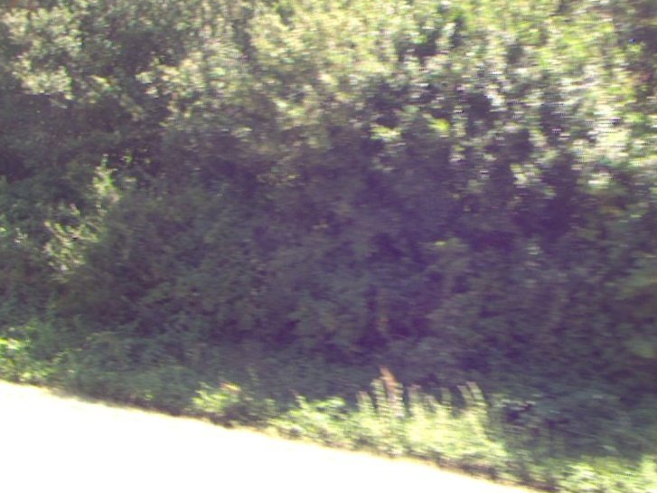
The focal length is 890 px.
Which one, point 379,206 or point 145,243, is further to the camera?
point 145,243

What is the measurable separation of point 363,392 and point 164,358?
564 centimetres

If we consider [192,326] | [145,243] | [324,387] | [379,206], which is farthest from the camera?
[145,243]

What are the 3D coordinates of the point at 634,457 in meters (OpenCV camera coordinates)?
(5.17, 3.39, 14.48)

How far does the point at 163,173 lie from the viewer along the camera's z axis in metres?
28.7

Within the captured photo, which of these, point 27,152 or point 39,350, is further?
point 27,152

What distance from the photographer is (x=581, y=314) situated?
18.1m

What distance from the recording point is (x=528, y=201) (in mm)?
18506

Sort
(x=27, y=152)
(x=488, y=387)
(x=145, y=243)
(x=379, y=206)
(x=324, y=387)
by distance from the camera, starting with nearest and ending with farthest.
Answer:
(x=488, y=387) < (x=324, y=387) < (x=379, y=206) < (x=145, y=243) < (x=27, y=152)

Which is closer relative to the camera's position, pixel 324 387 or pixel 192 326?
pixel 324 387

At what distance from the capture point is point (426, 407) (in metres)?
17.1

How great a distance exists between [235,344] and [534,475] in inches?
394

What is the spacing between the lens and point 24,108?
98.7ft

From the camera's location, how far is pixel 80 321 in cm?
2387

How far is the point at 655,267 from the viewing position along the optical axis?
16291mm

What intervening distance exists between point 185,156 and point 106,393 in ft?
25.4

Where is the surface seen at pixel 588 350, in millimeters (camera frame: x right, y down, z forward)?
(5352, 2044, 17966)

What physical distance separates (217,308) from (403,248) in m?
5.49

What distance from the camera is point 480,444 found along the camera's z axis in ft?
51.2

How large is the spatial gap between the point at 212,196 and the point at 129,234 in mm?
2308

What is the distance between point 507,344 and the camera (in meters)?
19.7

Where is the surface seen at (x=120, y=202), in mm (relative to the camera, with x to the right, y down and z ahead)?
(-5429, -1059, 24111)

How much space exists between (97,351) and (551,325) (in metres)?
11.7
